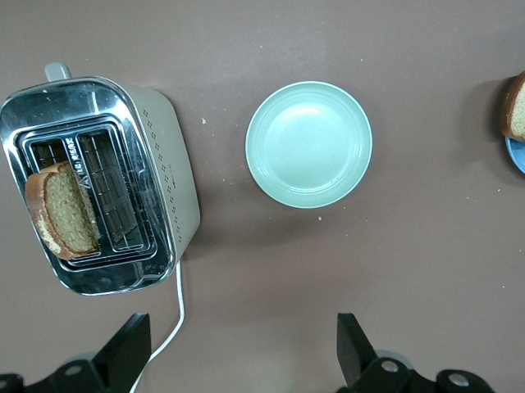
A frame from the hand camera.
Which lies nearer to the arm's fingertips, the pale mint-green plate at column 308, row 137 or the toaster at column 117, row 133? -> The toaster
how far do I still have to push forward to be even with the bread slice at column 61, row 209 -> Approximately 17.8 cm
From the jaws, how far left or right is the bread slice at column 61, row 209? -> 21.0 cm left
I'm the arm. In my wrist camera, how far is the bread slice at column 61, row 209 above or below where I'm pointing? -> 3.7 cm up
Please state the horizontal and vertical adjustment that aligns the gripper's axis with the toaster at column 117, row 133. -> 14.7 cm left; 11.8 cm up
